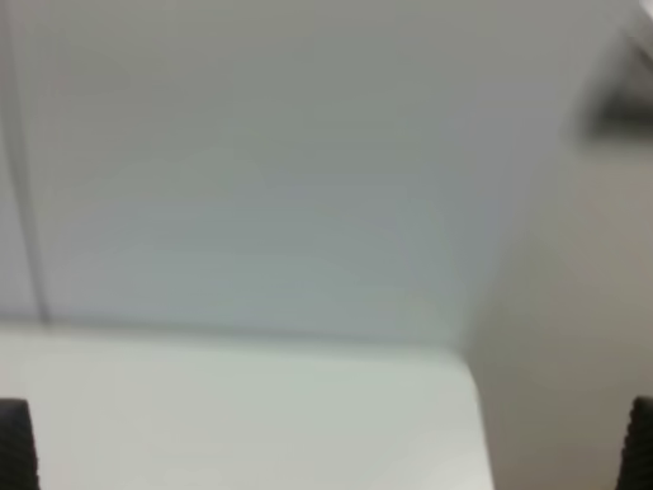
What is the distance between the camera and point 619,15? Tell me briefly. From the lens, point 619,15 is about 0.490 m away.
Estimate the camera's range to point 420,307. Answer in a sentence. As far as I can tell, point 420,307 is 0.702 m from the camera.
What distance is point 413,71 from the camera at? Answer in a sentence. The distance from the camera to point 413,71 comes out to 0.520 m.
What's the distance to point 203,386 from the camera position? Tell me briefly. Along the camera's viewing axis, point 203,386 is 0.687 m out.
